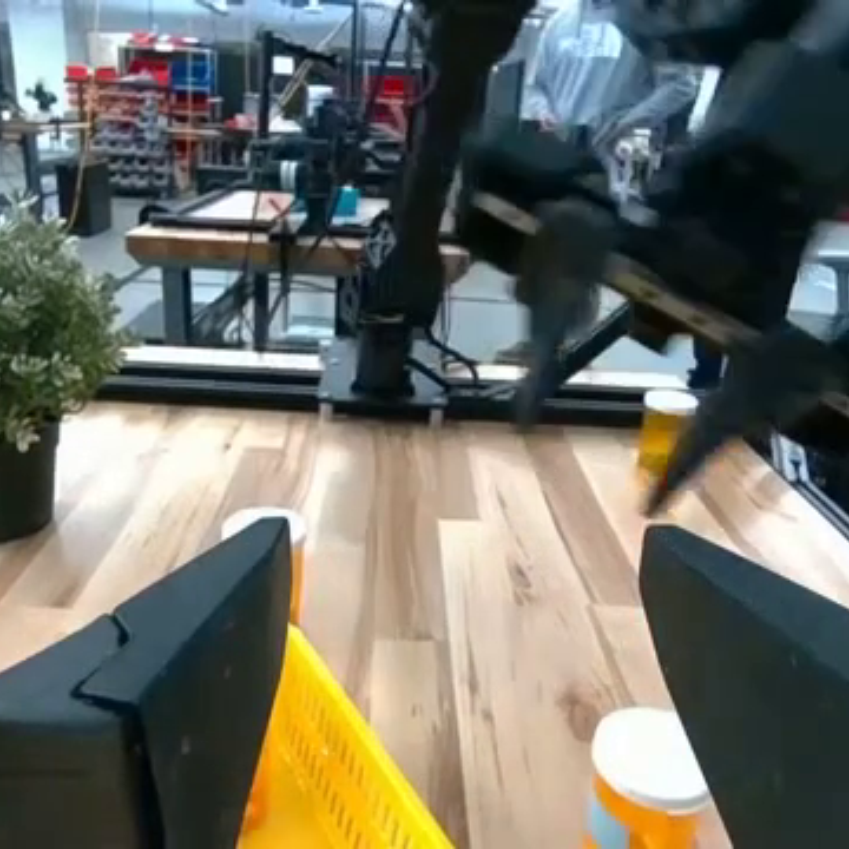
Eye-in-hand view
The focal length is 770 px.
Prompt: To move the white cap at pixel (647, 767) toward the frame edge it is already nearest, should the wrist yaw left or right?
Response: left

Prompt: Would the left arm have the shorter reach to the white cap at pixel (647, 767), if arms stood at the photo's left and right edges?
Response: no

